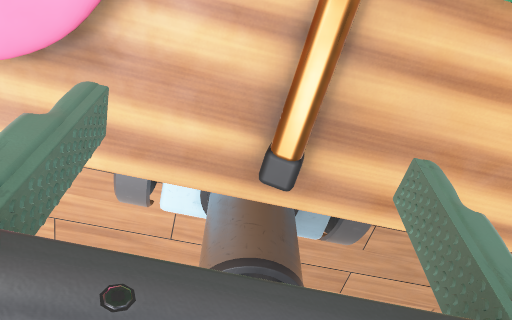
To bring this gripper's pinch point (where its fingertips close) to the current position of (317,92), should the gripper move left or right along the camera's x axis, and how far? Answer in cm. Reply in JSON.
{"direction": "right", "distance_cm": 3.8}

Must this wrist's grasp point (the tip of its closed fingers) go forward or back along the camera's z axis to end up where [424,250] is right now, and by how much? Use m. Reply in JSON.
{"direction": "back", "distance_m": 0.021}

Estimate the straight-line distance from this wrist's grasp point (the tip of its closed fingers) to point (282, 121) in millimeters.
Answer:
135

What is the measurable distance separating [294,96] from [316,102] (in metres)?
0.015

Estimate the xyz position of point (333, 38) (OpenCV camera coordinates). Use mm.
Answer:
(47, -74, 253)

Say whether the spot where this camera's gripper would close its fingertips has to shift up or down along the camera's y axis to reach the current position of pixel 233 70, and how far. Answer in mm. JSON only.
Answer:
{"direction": "up", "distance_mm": 57}

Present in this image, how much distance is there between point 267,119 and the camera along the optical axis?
0.307 meters

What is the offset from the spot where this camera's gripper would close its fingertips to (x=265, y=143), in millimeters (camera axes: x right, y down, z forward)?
(6, -8, 165)

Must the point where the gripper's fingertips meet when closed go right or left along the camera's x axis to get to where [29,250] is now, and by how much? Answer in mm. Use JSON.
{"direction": "left", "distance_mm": 35}

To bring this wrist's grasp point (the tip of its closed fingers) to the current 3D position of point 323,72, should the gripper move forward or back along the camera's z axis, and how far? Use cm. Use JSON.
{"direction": "forward", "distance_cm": 11.0}

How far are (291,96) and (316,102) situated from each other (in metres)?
0.017

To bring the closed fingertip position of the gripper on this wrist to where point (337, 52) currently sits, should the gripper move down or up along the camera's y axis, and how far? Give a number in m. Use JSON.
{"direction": "up", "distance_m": 0.062}

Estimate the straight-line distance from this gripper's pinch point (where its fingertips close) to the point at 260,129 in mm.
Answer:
160

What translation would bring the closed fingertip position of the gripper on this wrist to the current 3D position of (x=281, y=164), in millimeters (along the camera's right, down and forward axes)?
(16, 8, 144)

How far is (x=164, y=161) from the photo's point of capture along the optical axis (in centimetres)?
32.7

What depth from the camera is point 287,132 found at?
285 mm

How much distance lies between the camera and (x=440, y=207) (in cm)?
12.9

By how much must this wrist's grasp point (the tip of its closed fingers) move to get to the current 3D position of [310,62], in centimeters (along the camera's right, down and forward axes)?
(3.3, -5.6, 10.9)

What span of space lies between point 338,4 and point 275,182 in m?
0.128

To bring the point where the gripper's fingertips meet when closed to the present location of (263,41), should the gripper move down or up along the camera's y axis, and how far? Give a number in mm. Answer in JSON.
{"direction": "up", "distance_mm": 74}
